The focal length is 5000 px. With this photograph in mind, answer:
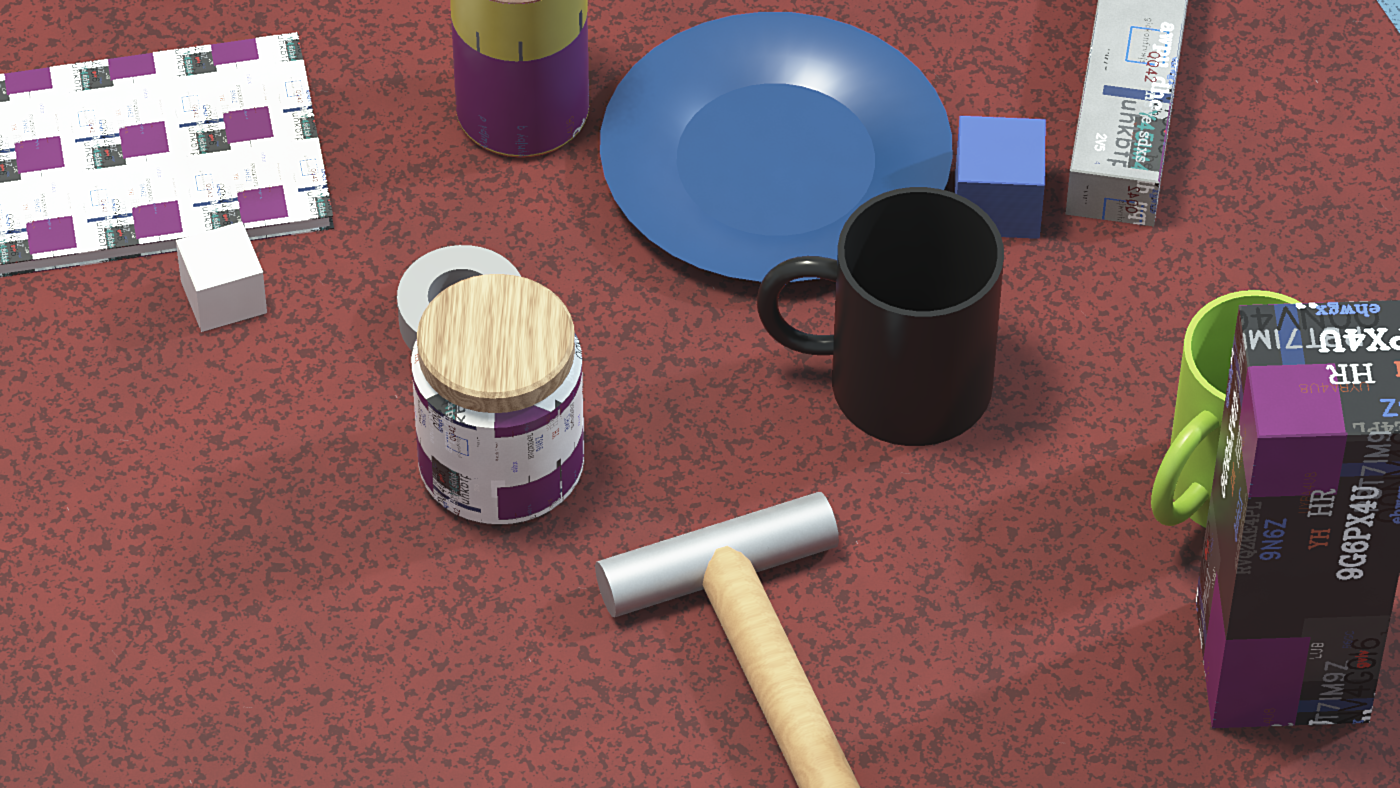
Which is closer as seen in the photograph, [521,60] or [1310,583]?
[1310,583]

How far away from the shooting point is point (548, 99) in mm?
2426

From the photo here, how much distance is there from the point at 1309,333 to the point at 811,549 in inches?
11.58

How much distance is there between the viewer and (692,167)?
96.56 inches

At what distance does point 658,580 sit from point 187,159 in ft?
1.14

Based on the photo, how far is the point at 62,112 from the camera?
2.46 meters

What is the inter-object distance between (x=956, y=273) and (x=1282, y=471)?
298 millimetres

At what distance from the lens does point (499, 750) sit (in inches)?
88.62

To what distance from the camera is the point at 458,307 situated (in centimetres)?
227.6

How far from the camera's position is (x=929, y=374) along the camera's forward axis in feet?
7.58

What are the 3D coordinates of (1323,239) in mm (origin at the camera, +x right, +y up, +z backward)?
(303, 75, -2433)

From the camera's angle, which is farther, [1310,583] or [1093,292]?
[1093,292]

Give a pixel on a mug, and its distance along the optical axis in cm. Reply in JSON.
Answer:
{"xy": [876, 328], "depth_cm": 229.3}

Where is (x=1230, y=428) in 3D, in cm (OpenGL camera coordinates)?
(23.0, -1.5, -216.6)

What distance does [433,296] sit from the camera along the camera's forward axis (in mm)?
2398

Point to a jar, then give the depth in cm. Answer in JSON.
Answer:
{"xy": [498, 399], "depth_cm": 224.8}

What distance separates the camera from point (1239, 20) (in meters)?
2.52

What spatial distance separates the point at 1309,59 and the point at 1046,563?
34.2 centimetres

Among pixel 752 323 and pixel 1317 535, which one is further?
pixel 752 323
